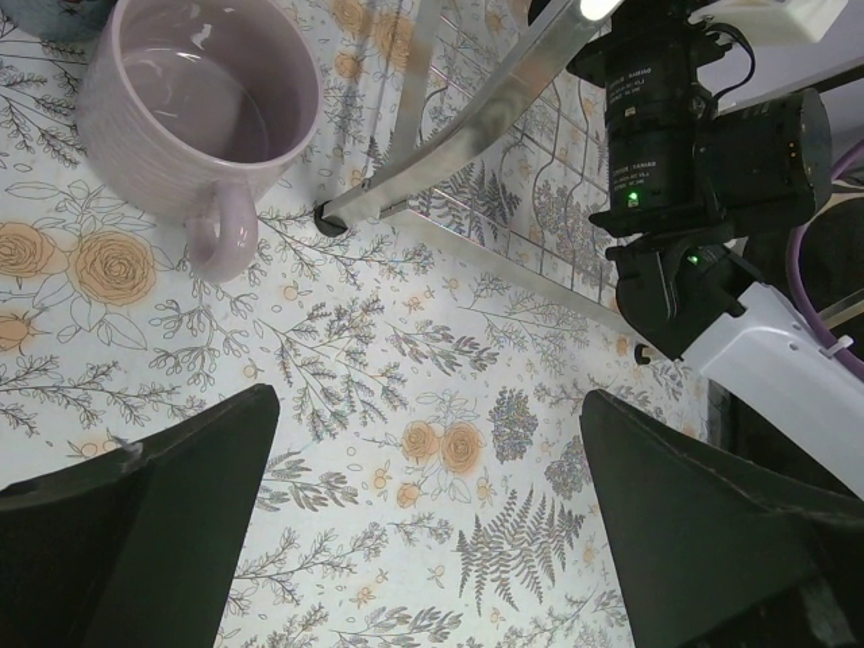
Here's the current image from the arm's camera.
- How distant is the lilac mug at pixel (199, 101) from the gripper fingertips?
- roughly 24.6 centimetres
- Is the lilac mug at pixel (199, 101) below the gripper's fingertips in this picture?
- no
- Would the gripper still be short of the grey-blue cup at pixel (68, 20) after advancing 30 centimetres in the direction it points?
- no
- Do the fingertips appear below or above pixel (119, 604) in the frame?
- above
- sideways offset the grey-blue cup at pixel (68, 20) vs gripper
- 17.0 centimetres left
